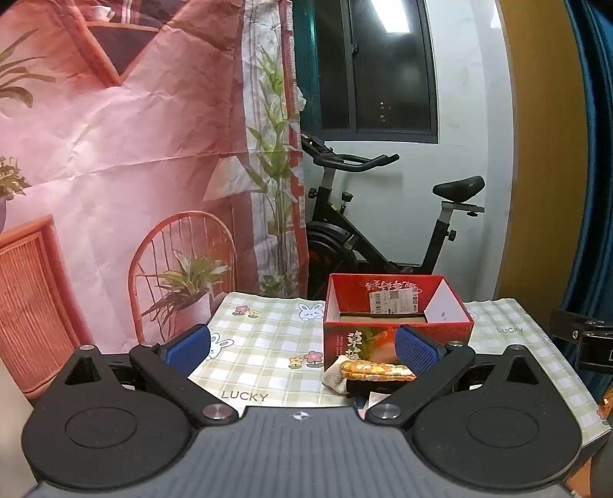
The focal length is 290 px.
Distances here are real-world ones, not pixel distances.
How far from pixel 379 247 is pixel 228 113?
113.7cm

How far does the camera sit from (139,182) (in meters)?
0.551

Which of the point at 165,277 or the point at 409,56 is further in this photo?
the point at 409,56

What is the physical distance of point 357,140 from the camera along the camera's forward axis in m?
1.557

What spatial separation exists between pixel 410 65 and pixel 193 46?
1.295 metres

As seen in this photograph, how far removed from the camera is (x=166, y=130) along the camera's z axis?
23.05 inches

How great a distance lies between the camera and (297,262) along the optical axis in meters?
1.300

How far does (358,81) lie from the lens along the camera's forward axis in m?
1.463

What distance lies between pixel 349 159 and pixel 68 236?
4.010 ft

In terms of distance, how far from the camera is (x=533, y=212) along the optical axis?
71.2 centimetres

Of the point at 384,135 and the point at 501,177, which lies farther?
the point at 384,135

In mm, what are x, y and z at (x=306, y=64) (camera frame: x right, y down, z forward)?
(29, -1313, 1592)

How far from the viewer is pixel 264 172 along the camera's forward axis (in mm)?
999

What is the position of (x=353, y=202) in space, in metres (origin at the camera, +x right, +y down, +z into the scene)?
(0.294, -0.329, 1.599)

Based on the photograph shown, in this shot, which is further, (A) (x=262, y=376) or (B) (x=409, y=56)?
(B) (x=409, y=56)

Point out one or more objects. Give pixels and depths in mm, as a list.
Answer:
- cloth (373, 370): 420 mm

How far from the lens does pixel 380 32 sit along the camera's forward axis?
4.199ft

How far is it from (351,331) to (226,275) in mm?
502
